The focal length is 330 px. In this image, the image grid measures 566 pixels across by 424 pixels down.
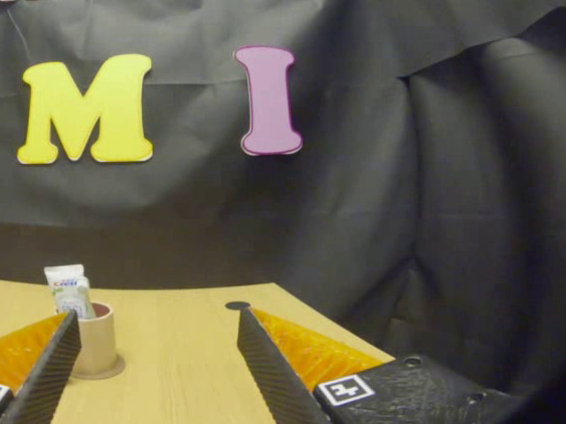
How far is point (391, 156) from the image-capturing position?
0.854 meters

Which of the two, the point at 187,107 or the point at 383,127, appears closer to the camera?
the point at 187,107

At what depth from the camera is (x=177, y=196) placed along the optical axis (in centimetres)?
71.2

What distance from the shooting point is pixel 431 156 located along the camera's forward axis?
831 mm

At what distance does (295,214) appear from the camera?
800 mm

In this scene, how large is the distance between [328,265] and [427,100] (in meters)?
0.571

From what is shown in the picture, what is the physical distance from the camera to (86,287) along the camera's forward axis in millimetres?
297

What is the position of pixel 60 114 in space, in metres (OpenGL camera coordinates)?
(-0.541, 0.277, -0.627)

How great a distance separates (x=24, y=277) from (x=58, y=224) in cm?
20.3

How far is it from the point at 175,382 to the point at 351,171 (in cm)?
66.9

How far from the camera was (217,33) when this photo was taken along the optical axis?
0.741 metres

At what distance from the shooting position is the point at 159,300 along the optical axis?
2.159ft

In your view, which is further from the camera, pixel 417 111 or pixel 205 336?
pixel 417 111

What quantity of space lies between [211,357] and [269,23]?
2.978ft

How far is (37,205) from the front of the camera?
0.617 meters

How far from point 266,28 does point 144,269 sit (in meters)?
0.801

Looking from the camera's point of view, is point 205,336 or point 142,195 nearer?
point 205,336

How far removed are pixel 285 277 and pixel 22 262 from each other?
2.229 feet

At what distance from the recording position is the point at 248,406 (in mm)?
321

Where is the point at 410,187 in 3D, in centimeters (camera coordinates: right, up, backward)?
(37.4, 6.4, -87.8)

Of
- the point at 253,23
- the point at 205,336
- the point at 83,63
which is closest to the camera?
the point at 205,336

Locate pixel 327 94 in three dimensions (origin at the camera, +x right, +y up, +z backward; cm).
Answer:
(13.6, 33.7, -80.5)

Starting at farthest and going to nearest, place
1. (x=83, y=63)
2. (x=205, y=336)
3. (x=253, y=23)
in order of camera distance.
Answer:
(x=253, y=23), (x=83, y=63), (x=205, y=336)
